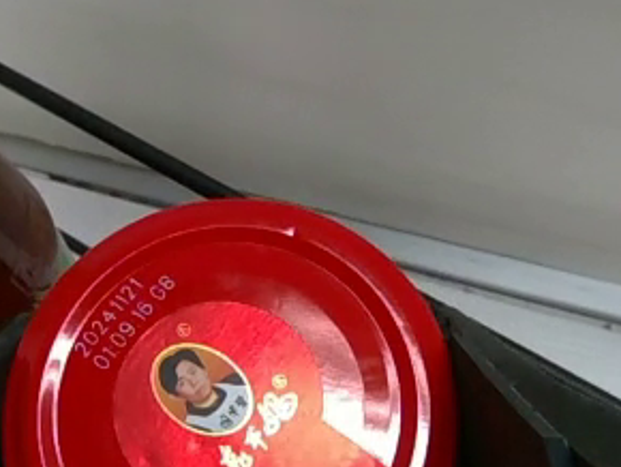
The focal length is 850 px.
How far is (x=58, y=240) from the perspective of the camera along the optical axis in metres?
0.205

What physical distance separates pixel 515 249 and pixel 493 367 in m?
0.362

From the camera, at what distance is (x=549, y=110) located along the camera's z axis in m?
0.363

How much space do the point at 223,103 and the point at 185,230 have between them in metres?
0.302

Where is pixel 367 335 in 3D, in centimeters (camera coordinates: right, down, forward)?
(0.8, 1.4, 12.1)

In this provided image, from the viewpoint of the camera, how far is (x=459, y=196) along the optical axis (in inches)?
17.23

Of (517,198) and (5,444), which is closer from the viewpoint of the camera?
(5,444)

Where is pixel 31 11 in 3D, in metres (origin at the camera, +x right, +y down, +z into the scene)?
(-0.133, -0.105, 0.394)

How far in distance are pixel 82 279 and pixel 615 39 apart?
0.256 meters

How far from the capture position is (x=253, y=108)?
0.418 m

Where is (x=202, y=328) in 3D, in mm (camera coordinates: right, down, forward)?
(-16, 14, 121)

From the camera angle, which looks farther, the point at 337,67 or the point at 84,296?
the point at 337,67

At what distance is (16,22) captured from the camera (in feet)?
1.329

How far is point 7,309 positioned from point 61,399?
0.079m

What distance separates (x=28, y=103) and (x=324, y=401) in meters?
0.402

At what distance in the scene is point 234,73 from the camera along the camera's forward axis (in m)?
0.398

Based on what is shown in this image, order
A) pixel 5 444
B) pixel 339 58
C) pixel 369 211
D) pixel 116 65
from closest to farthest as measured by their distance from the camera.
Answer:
1. pixel 5 444
2. pixel 339 58
3. pixel 116 65
4. pixel 369 211

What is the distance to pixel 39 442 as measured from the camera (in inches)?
4.49

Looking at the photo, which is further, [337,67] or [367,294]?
[337,67]

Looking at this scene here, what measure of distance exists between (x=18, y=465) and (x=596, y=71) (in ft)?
0.935

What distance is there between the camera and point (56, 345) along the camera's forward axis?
0.392ft

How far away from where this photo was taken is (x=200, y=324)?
121 millimetres

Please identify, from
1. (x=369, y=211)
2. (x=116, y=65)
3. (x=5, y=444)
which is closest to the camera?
(x=5, y=444)
